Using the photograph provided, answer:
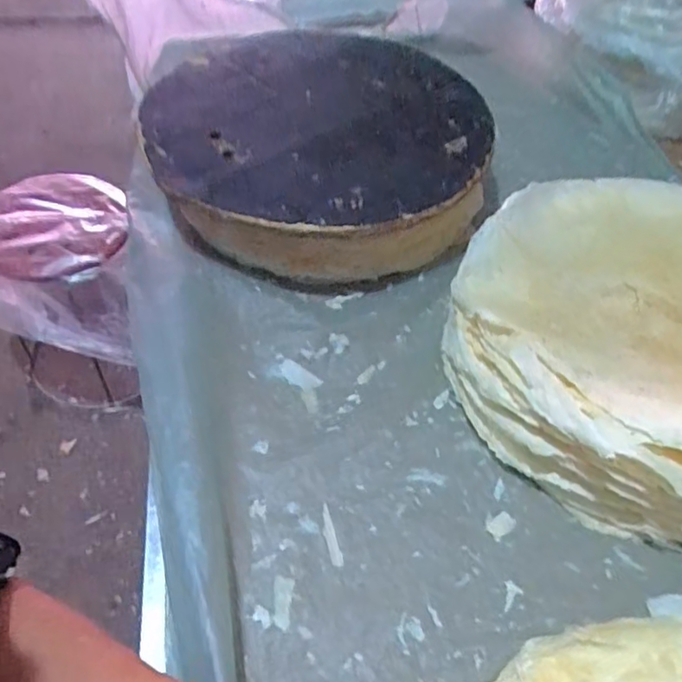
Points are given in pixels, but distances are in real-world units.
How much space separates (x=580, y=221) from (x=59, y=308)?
100.1 cm

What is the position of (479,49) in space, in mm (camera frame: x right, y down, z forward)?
(219, -461, 936)

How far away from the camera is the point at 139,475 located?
142.3 centimetres

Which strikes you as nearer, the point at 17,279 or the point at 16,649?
the point at 16,649

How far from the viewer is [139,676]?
0.325 m

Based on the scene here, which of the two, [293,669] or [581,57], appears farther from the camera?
[581,57]

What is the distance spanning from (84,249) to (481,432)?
94.8 cm

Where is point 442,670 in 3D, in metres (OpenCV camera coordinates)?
(0.074, 0.241, 0.433)

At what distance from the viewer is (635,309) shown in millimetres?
591

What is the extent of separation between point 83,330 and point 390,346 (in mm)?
821

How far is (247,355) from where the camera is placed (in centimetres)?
59.6

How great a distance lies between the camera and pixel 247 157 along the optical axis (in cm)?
66.3

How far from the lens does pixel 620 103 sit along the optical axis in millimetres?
877

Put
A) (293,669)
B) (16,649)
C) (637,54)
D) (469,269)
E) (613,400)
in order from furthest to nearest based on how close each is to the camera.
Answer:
(637,54), (469,269), (613,400), (293,669), (16,649)

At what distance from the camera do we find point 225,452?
1.740 feet

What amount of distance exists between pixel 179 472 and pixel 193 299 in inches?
7.85

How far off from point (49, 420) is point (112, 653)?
1301 millimetres

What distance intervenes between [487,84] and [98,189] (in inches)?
33.37

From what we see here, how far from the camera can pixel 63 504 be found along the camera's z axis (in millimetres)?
1343

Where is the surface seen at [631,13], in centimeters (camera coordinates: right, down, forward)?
(40.5, -45.6, 82.4)

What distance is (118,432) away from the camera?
1.476 meters

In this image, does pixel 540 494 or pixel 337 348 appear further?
pixel 337 348

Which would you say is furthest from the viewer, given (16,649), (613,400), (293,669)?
(613,400)
